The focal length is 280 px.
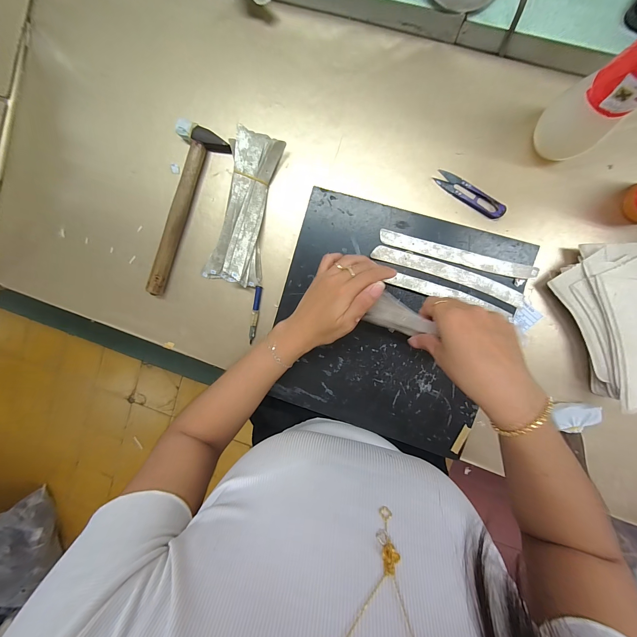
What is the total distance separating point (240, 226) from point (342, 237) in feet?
0.47

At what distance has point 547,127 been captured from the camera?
0.34 metres

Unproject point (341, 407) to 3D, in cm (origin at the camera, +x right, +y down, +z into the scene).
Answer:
(3.3, 12.8, 39.9)

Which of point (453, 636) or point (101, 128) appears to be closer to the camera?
point (453, 636)

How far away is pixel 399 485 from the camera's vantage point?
0.785 feet

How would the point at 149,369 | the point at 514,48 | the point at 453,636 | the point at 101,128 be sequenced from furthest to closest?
the point at 149,369 → the point at 101,128 → the point at 514,48 → the point at 453,636

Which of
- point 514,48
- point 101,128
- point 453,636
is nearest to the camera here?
point 453,636

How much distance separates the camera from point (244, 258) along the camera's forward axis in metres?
0.40

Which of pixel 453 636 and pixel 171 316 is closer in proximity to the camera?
pixel 453 636

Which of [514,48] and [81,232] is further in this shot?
[81,232]

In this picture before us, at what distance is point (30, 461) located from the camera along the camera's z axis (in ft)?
4.40

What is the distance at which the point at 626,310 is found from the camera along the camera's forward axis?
330 mm

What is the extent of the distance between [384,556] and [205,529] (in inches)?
5.03

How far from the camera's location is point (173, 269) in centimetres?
43.3

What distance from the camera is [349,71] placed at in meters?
0.39

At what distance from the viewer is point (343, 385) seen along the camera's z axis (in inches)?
15.57

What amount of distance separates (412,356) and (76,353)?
1555 mm

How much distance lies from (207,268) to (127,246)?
0.477ft

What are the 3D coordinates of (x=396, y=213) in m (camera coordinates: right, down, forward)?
(0.103, -0.139, 0.369)

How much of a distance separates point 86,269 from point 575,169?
0.73m

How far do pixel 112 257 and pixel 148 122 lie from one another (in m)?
0.21

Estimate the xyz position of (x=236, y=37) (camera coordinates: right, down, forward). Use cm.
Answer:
(-11.6, -39.9, 39.4)

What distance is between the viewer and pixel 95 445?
1295 mm
